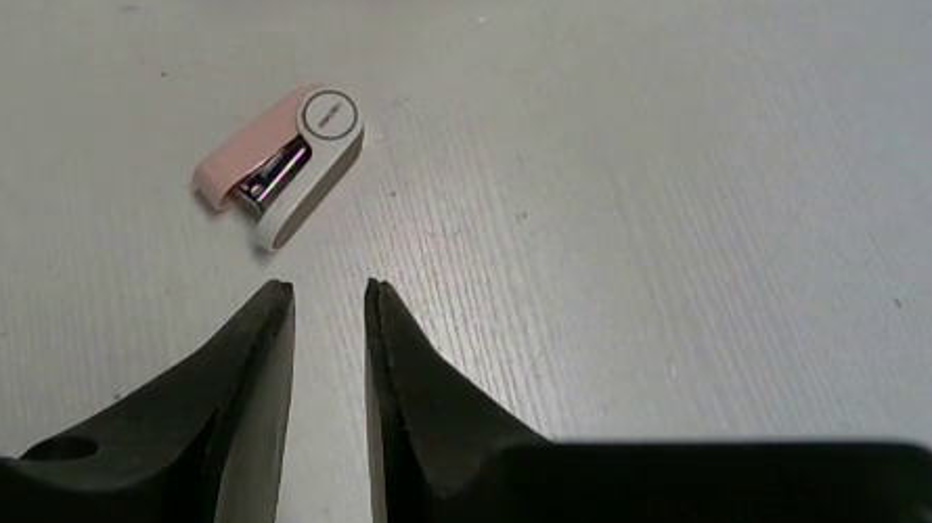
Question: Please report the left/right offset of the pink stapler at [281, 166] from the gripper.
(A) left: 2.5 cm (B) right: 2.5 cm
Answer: A

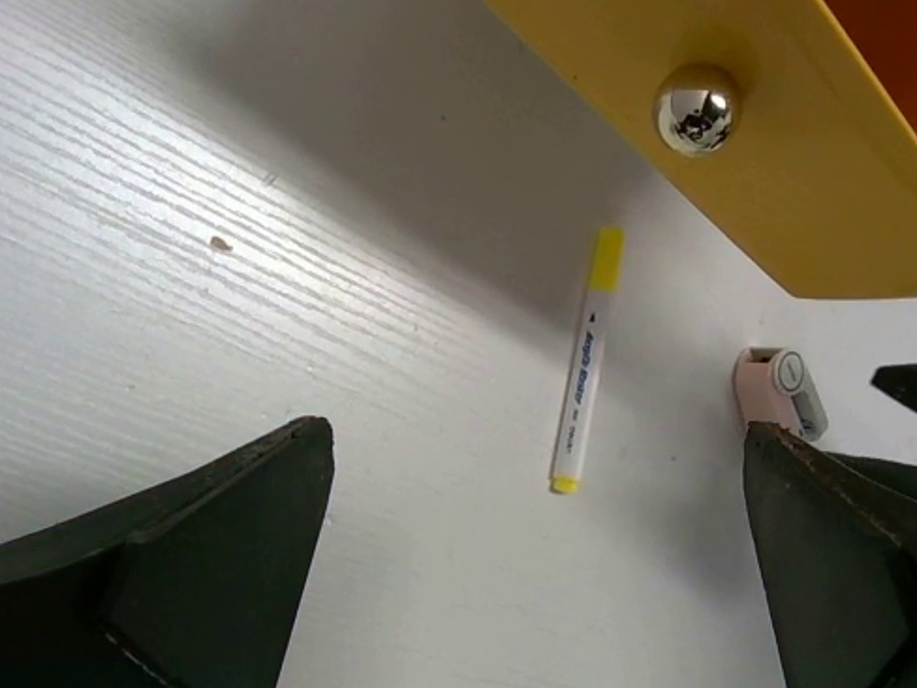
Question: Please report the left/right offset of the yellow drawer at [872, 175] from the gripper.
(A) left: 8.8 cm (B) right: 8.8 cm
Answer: B

